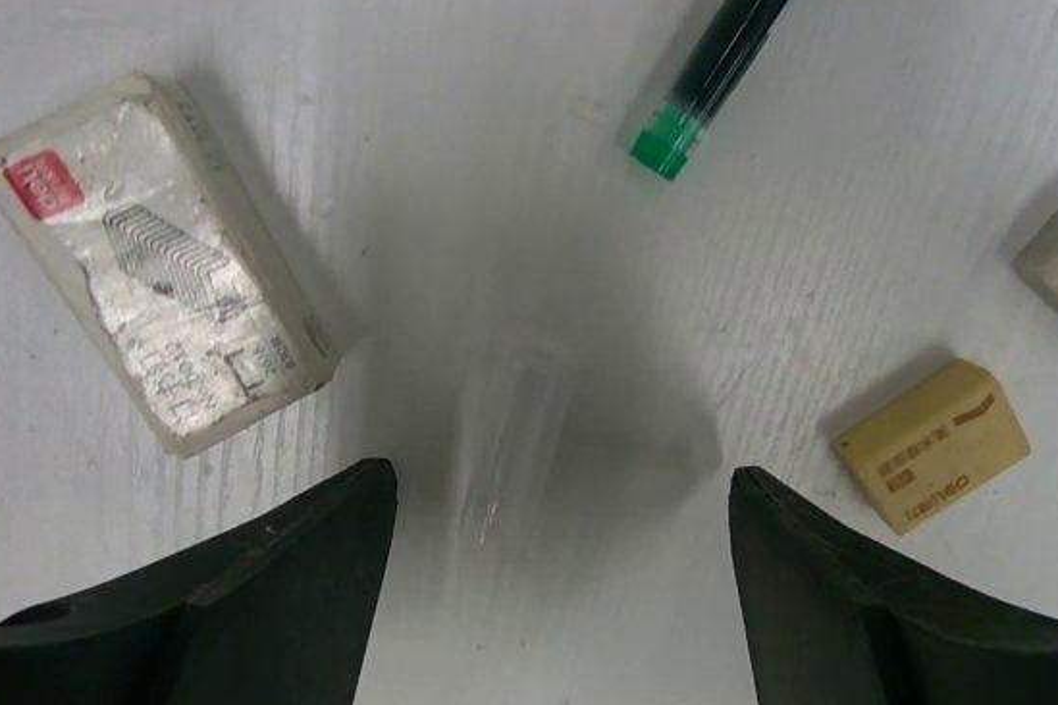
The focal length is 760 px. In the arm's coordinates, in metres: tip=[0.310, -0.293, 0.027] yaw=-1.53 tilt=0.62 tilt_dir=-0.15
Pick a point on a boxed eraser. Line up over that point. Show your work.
Boxed eraser: pixel (120, 189)
Going straight down, the gripper lands at: (556, 472)
Offset right in the picture: about -0.068 m
Offset up in the picture: about 0.056 m
Picture right, in the arm's axes = (cos(yaw), sin(yaw)) = (cos(-1.53), sin(-1.53)) = (0.041, -0.999)
Picture up, in the arm's axes = (-sin(yaw), cos(yaw)) = (0.999, 0.041)
Move = offset right * picture right + offset up * picture up = -0.068 * (0.041, -0.999) + 0.056 * (0.999, 0.041) = (0.053, 0.070) m
New position = tip + move = (0.310, -0.293) + (0.053, 0.070) = (0.363, -0.223) m
Distance to move = sqrt(0.053^2 + 0.070^2) = 0.088 m
Lined up already (within 0.02 m)? 0.088 >= 0.02, so no
